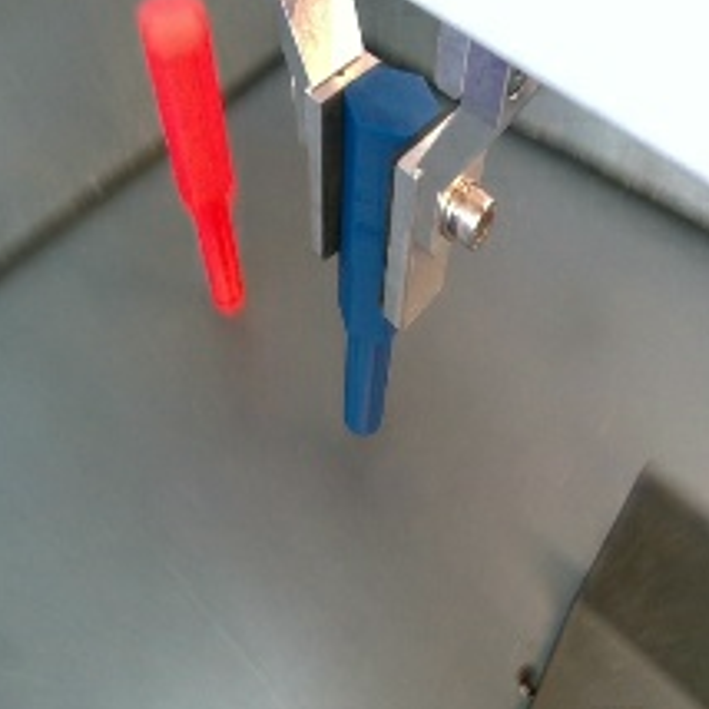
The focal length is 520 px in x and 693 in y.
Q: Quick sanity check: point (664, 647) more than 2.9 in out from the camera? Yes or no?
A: yes
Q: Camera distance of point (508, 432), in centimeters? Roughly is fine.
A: 21 cm
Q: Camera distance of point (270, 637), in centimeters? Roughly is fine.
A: 17 cm
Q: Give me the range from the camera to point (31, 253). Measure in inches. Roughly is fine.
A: 10 in
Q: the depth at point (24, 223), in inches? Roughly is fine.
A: 10 in
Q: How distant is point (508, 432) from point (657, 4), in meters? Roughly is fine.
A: 0.16 m
